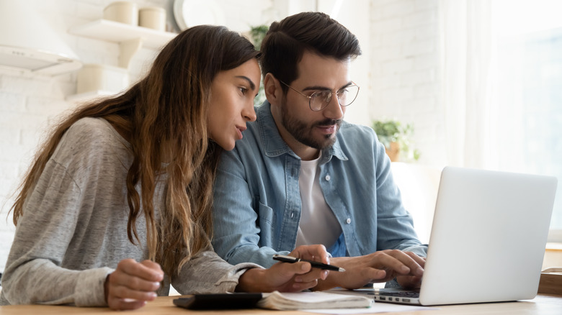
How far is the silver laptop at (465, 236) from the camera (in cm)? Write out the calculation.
Endpoints: (373, 291), (537, 291)
Actual size ≈ 29.1 cm
Apparent size = 537 - 373 = 164 px
Focal length ≈ 580 px
Distance = focal length · actual size / apparent size = 580 · 29.1 / 164 = 102.9 cm
